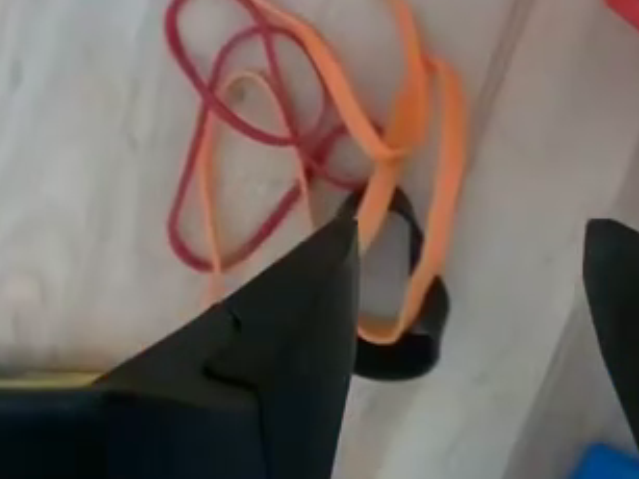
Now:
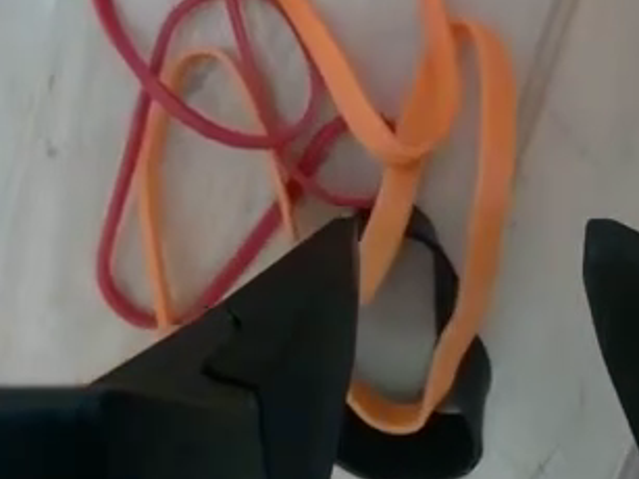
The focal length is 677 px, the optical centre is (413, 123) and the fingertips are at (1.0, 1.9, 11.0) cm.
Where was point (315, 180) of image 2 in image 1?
[324, 167]
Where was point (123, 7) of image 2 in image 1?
[187, 40]
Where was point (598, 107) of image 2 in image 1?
[531, 117]
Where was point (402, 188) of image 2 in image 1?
[388, 176]
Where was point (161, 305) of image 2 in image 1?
[214, 255]
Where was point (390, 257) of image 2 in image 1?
[378, 223]
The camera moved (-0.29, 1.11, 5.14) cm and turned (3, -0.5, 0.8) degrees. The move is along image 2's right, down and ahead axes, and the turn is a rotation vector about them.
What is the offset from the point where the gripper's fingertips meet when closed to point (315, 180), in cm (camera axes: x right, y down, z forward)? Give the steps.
Match in image 1: (324, 167)
Lens distortion: small
Without the rotation = (324, 167) rotated by (-3, 0.5, -0.8) degrees = (330, 204)
Disparity in y = 204 - 180 = 24 px
Pixels from centre = 204 - 123 = 81 px
Depth = (focal length * move down - pixels from centre * move ahead) / disparity = (677 * 1.11 - 81 * 5.14) / 24 = (751.47 - 416.34) / 24 = 335.13 / 24 = 14.0 cm
Right of the camera = (x - centre x) * depth / focal length = (315 - 413) * 14.0 / 677 = -2.0 cm
Down from the camera = (y - centre y) * depth / focal length = (180 - 123) * 14.0 / 677 = 1.2 cm
Offset = (right, down, depth) - fingertips = (-2.0, 1.2, 14.0) - (1.0, 1.9, 11.0) = (-3.0, -0.7, 3.0) cm
Would the fingertips close on that exact spot? no
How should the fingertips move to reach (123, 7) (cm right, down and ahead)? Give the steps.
Match in image 1: (187, 40)
Lens distortion: small
Without the rotation = (187, 40) rotated by (-3, 0.5, -0.8) degrees = (194, 79)
Disparity in y = 79 - 7 = 72 px
Pixels from centre = 79 - 123 = -44 px
Depth = (focal length * move down - pixels from centre * move ahead) / disparity = (677 * 1.11 - (-44) * 5.14) / 72 = (751.47 - (-226.16)) / 72 = 977.63 / 72 = 13.6 cm
Right of the camera = (x - centre x) * depth / focal length = (123 - 413) * 13.6 / 677 = -5.8 cm
Down from the camera = (y - centre y) * depth / focal length = (7 - 123) * 13.6 / 677 = -2.3 cm
Offset = (right, down, depth) - fingertips = (-5.8, -2.3, 13.6) - (1.0, 1.9, 11.0) = (-6.8, -4.2, 2.6) cm
Would the fingertips close on that exact spot? no
